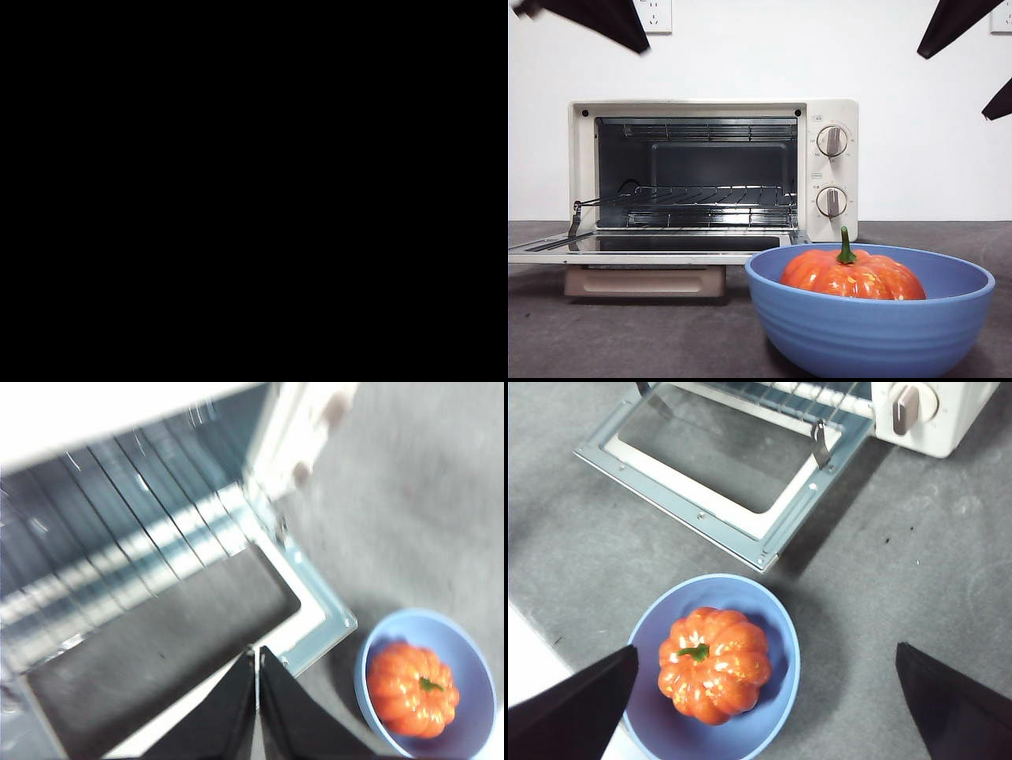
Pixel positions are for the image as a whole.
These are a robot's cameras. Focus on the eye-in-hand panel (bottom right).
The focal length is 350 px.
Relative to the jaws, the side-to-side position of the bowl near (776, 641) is 7 mm right.
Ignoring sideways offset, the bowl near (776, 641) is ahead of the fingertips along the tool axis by 142 mm.
